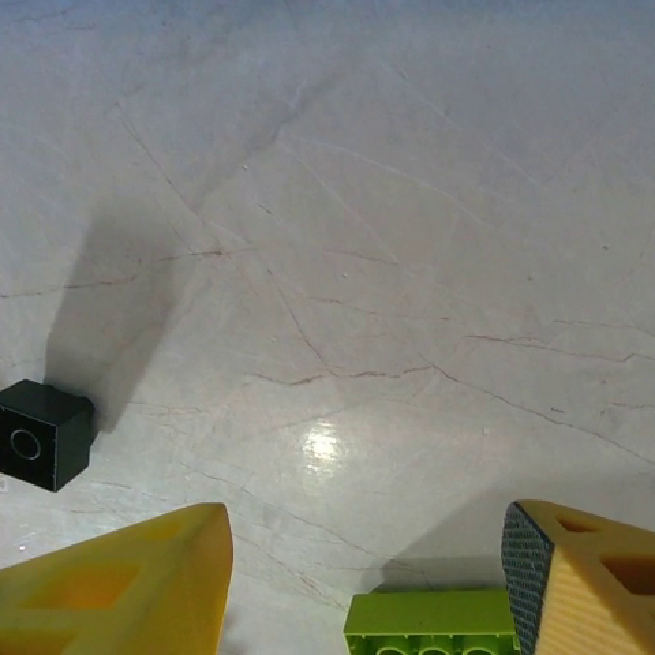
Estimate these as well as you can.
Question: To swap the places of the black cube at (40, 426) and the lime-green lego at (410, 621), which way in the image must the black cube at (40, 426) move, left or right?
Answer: Right

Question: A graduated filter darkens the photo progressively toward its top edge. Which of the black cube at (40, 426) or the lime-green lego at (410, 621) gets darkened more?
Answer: The black cube

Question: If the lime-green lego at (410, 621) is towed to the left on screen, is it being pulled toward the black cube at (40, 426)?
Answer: Yes

